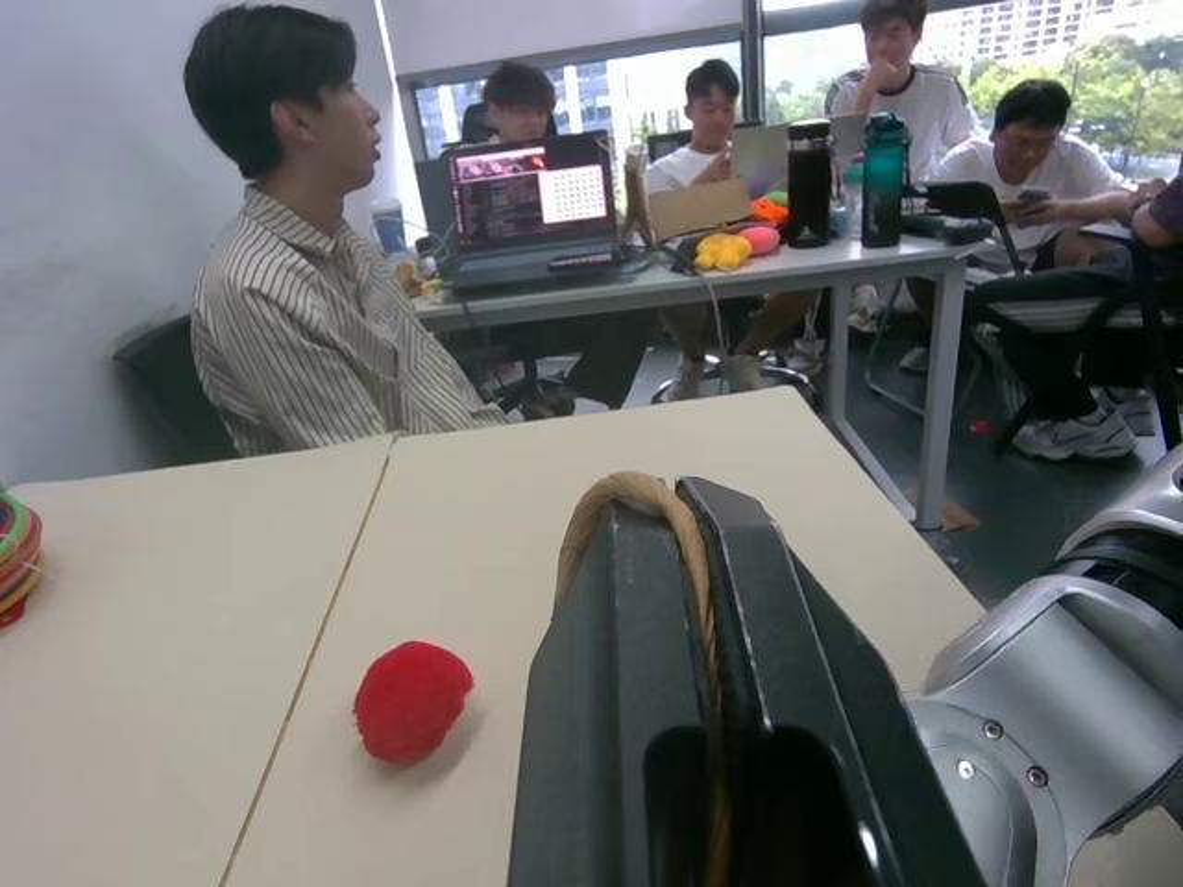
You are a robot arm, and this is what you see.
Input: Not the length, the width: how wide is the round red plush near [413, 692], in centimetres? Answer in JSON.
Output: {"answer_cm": 5.2}
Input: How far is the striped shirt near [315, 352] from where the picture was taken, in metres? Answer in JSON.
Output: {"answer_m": 0.878}
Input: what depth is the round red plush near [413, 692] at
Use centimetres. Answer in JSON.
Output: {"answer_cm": 37.6}
